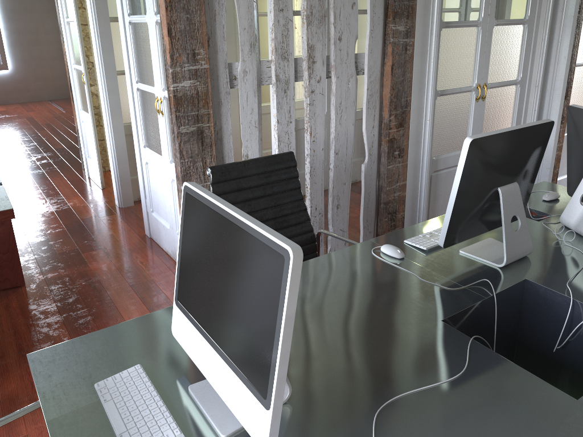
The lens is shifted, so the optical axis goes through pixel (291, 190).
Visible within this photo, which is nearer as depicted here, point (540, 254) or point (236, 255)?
point (236, 255)

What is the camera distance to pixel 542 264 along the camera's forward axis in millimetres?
1804

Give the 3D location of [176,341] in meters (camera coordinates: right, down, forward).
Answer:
(-0.33, 0.43, 1.42)

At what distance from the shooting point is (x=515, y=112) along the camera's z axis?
146 inches

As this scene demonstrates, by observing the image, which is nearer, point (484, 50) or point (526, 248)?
point (526, 248)

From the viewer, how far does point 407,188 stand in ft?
10.4

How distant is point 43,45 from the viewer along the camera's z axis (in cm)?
1044

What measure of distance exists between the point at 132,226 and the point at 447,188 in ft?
8.09

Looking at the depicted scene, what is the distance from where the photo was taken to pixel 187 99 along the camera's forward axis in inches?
86.4

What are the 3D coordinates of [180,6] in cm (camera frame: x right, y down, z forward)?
(-46, -76, 207)

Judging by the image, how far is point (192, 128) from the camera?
2244 mm

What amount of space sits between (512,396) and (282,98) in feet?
5.67

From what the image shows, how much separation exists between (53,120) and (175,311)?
27.0ft

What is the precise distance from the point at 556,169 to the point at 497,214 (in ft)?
8.34

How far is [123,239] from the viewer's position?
3.87 meters

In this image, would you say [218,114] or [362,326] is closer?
[362,326]

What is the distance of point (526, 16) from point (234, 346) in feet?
11.0

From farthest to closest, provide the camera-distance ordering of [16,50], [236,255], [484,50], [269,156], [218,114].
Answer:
[16,50] → [484,50] → [218,114] → [269,156] → [236,255]

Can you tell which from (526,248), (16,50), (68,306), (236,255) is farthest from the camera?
(16,50)

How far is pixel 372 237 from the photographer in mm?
3161

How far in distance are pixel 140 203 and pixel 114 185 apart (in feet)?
0.93

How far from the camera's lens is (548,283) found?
168cm

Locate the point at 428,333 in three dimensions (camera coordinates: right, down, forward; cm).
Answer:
(39, 41, 143)
